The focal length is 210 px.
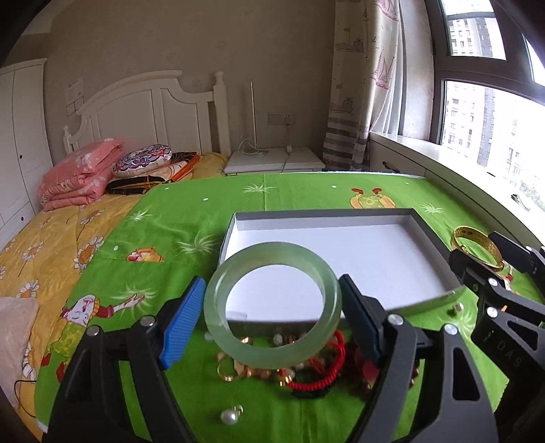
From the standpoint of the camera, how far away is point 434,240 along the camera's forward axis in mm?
240

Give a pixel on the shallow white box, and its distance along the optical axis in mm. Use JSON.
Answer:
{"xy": [324, 212], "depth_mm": 301}

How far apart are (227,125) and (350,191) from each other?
109.3 cm

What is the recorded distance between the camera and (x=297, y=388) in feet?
0.403

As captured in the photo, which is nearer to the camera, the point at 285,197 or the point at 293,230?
the point at 293,230

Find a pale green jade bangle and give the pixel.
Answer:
(268, 354)

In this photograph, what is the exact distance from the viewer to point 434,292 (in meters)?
0.192

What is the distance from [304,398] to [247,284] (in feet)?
0.453

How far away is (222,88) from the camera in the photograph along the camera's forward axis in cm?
109.6

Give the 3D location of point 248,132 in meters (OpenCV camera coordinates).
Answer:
(-0.154, -0.609, 1.292)

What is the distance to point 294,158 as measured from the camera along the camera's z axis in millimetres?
1120

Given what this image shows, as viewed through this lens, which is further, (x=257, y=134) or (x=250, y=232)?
(x=257, y=134)

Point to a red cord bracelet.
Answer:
(320, 378)

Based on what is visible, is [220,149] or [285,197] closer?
[285,197]

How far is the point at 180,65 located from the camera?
0.997 m

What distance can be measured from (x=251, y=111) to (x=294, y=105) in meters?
0.282

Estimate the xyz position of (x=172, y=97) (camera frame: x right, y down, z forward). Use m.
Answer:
(-0.658, -0.842, 1.096)

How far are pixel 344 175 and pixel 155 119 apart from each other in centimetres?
133.2

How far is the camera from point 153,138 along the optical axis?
122.9cm

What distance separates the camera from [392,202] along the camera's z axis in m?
0.379
